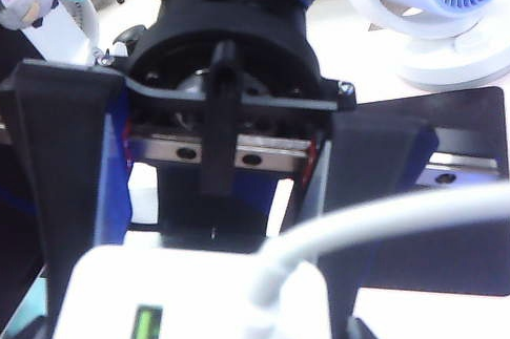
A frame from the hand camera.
<question>How far is the charger at (x=184, y=322) from the end effector fingertips, in cm? Format: JSON</question>
<answer>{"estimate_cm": 2.1}</answer>
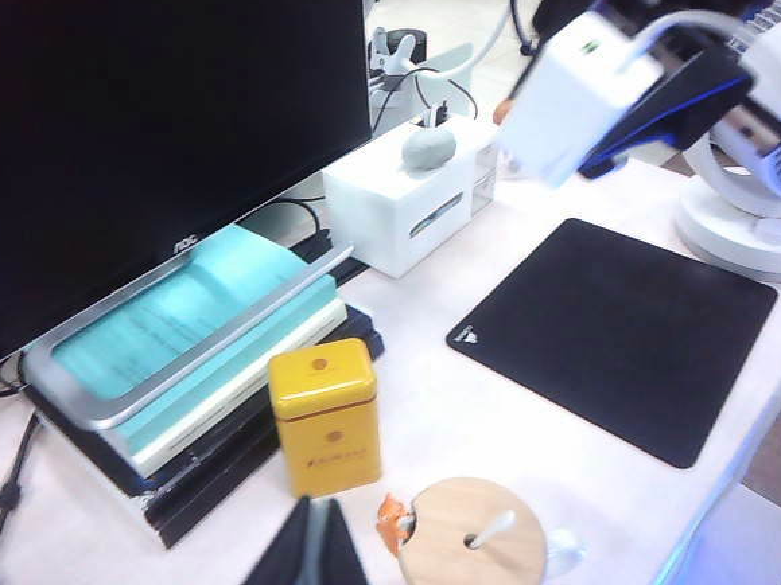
<question>How far is the yellow tin at (x=327, y=418) from the end effector fingertips, in cm? Format: JSON</question>
<answer>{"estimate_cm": 40.6}</answer>
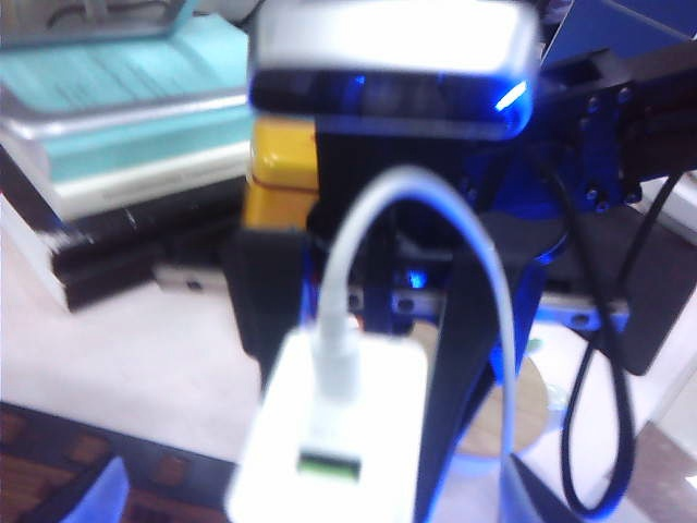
<question>How far is the charger at (x=338, y=437) from the end effector fingertips, in cm? Format: JSON</question>
<answer>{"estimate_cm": 0.7}</answer>
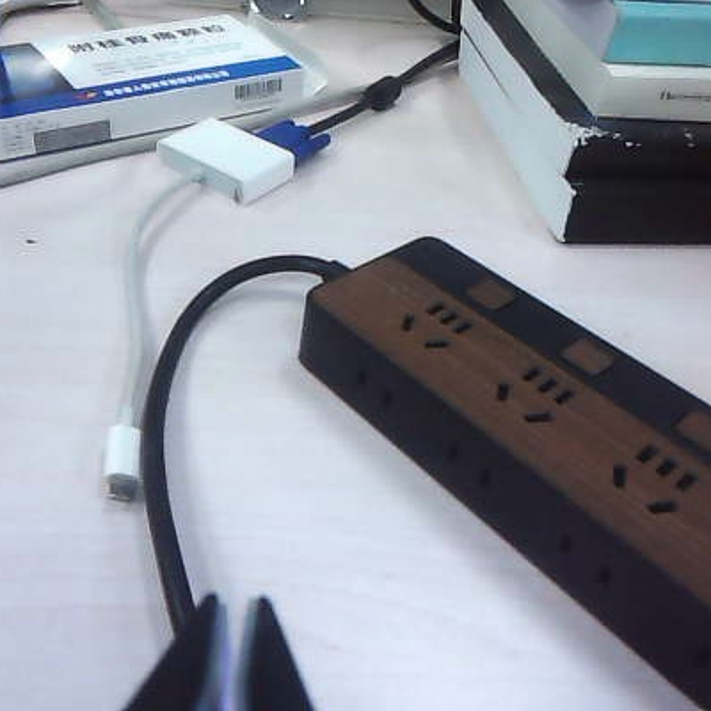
<question>How far is the white adapter at (x=228, y=157) from the end effector fingertips, in cm? Format: JSON</question>
<answer>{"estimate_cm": 32.9}</answer>
